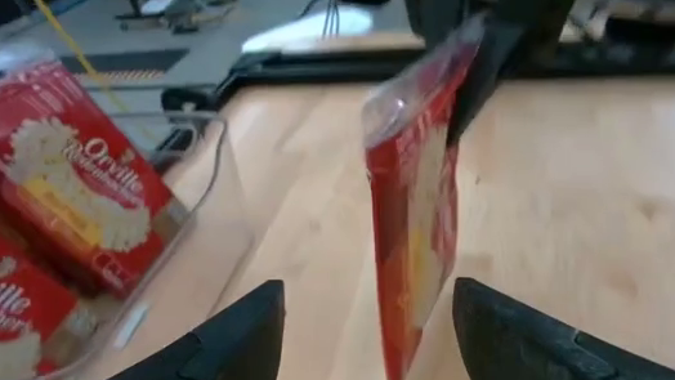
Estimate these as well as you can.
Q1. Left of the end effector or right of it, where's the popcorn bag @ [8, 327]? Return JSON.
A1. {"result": "left"}

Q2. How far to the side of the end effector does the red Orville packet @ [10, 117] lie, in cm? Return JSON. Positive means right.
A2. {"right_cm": -22.8}

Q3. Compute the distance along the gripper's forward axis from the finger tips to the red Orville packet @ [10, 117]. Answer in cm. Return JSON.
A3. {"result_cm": 19.1}

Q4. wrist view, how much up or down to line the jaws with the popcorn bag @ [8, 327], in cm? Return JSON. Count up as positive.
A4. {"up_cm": -8.7}

